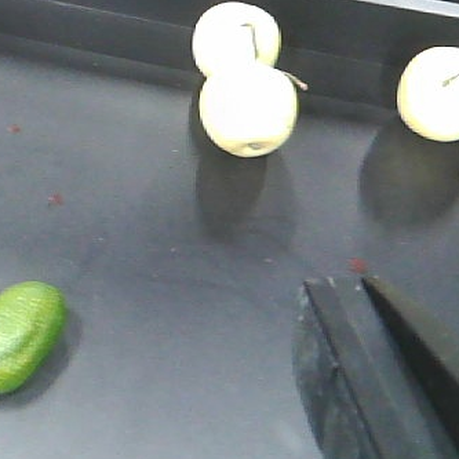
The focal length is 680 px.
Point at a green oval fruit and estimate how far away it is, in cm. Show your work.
Position in the image: (19, 337)
Opposite edges: (18, 388), (24, 281)
Apparent size = √((24 − 18)² + (388 − 281)²) = 107 px
Real size ≈ 6.8 cm
Depth = focal length × real size ÷ apparent size = 680 × 6.8 ÷ 107 = 43.2 cm
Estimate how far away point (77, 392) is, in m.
0.459
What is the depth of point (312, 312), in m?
0.106
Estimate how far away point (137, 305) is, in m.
0.507
